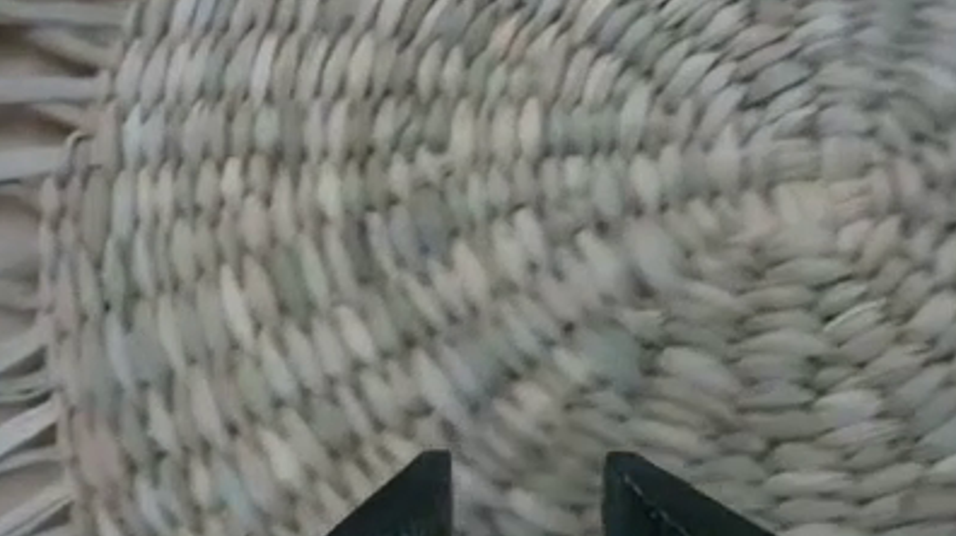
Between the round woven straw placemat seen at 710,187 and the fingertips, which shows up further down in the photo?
The fingertips.
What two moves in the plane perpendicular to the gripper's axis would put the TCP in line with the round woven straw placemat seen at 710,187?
3.0 centimetres to the right, 3.7 centimetres up.
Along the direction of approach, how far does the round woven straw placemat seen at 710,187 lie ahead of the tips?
Approx. 2.9 centimetres.
